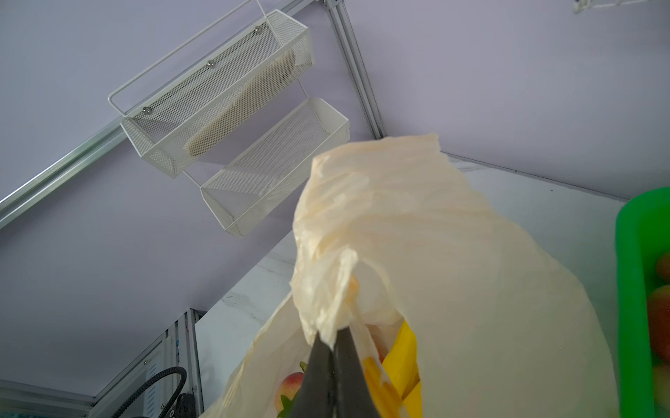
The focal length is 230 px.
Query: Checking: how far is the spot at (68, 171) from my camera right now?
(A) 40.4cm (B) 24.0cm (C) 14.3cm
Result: (A) 40.4cm
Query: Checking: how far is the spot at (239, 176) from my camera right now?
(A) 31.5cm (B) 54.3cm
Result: (B) 54.3cm
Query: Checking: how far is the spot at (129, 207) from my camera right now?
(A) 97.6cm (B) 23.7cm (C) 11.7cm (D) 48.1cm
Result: (D) 48.1cm
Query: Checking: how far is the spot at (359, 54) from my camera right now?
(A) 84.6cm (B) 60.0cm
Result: (B) 60.0cm
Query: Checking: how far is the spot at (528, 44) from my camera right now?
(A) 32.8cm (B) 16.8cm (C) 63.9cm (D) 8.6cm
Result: (A) 32.8cm
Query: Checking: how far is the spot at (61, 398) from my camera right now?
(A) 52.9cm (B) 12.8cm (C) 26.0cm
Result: (A) 52.9cm
